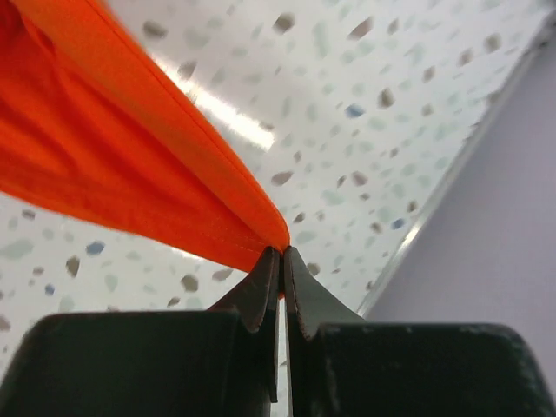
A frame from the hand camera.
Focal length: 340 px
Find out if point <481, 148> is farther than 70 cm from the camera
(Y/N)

N.

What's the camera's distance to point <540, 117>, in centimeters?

Maybe 40.0 cm.

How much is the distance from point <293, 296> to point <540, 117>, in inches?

17.8 in or so.

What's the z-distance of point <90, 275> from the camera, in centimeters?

Roughly 32.3 cm.

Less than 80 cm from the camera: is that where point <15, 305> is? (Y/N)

Y.

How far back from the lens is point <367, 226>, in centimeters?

It's 39.9 cm away.

